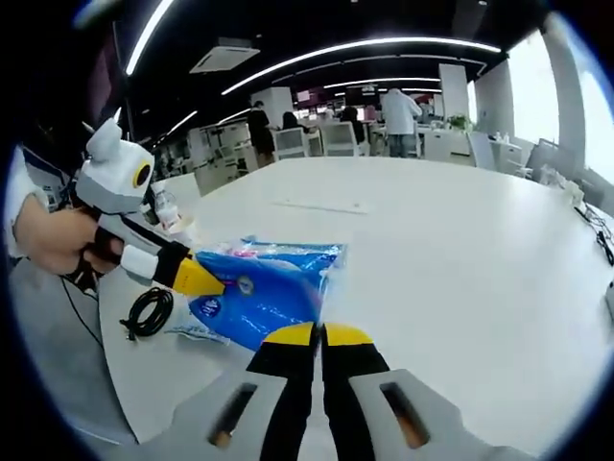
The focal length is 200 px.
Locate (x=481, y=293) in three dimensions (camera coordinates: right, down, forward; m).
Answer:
(0.223, 0.078, 0.196)

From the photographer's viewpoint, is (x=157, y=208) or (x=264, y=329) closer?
(x=264, y=329)

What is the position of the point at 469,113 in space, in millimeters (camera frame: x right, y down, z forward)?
(3771, -2950, 3194)

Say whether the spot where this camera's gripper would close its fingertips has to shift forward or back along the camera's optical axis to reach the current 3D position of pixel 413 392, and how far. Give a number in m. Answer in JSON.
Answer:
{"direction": "back", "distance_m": 0.083}

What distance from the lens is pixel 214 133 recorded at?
16.148 ft

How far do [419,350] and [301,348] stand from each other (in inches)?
6.16

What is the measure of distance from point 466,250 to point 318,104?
11.642ft

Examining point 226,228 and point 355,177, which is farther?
point 355,177

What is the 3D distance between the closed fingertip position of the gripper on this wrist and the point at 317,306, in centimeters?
1.3

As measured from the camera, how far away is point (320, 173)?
77.5 cm

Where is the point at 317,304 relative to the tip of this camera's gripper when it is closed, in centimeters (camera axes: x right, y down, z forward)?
(-1.0, -1.0, 0.0)

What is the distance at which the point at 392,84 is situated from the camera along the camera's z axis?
4.027 m

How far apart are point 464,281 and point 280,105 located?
20.147 ft

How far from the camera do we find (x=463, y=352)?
0.142 metres

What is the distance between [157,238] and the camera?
0.149 metres

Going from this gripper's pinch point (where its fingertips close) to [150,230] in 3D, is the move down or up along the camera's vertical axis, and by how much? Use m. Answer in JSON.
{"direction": "up", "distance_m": 0.060}

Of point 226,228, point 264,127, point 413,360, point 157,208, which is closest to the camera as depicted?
point 413,360

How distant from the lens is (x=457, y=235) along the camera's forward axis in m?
0.309

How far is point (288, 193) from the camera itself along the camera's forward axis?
0.622 metres

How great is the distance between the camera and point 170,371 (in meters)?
0.163

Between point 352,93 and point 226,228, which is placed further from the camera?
point 352,93

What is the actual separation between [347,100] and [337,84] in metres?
2.491

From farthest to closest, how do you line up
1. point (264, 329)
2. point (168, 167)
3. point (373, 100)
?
point (168, 167) > point (373, 100) > point (264, 329)

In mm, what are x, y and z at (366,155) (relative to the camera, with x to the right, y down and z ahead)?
(725, -1109, 2617)

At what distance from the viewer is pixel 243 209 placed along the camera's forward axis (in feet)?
1.881

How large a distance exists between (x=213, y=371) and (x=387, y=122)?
2822 millimetres

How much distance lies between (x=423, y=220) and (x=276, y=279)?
0.342 metres
